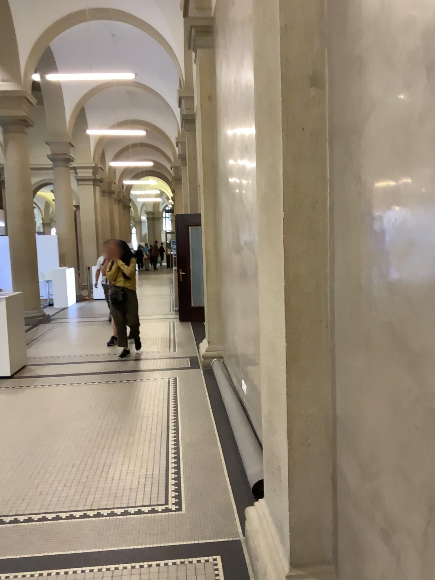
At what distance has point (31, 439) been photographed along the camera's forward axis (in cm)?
390

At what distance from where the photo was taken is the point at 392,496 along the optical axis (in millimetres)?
1361

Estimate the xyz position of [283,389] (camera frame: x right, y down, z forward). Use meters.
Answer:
(0.26, 0.40, 1.92)

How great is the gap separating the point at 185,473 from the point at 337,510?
1639 mm

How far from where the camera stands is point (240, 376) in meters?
4.34

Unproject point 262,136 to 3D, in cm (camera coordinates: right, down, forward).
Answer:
(19, -65, 207)

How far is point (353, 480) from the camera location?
5.45ft

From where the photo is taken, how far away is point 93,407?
15.1 ft

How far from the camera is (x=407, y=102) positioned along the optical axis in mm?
1177

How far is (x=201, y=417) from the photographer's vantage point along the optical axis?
4.36 metres

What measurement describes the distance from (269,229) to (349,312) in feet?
1.90

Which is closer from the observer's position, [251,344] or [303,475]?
[303,475]

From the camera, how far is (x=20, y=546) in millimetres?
2549

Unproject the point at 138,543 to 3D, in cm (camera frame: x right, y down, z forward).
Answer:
(-42, 134, 253)

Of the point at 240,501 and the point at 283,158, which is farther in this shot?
the point at 240,501

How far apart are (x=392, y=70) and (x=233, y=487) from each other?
2.63 metres

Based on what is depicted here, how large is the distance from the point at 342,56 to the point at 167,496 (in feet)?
8.52

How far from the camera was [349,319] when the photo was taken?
1661mm

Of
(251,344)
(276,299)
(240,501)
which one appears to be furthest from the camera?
(251,344)

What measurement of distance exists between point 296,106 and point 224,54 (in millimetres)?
3087

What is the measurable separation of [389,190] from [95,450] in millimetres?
3134

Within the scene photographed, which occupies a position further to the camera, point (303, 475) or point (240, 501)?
point (240, 501)

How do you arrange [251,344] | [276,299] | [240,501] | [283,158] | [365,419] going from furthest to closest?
[251,344] > [240,501] > [276,299] > [283,158] > [365,419]
